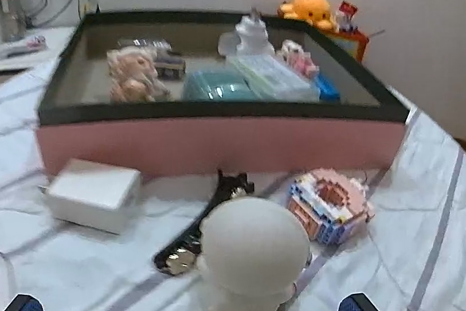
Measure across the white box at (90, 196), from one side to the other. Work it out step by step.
Actual size ≈ 4.1 cm
Edges: (83, 226), (99, 163)
Size in the image = sqrt((99 - 83)^2 + (226 - 163)^2) = 65 px
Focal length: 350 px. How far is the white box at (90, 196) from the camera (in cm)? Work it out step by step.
Depth = focal length * actual size / size in the image = 350 * 4.1 / 65 = 22.1 cm
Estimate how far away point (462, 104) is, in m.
1.459
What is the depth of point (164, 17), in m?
0.382
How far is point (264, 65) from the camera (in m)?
0.317
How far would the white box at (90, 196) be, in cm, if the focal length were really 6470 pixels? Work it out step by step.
Depth = focal length * actual size / size in the image = 6470 * 4.1 / 65 = 408.1 cm
